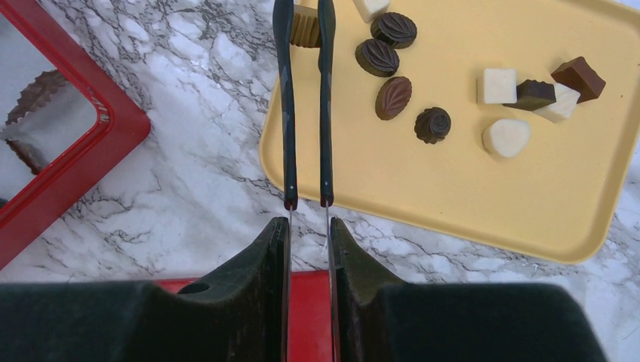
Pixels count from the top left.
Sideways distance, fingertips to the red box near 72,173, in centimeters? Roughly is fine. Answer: left 15 cm
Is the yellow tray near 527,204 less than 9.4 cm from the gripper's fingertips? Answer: no
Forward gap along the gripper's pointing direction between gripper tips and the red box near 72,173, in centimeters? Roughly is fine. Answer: 6 cm
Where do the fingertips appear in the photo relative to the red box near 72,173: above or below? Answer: below
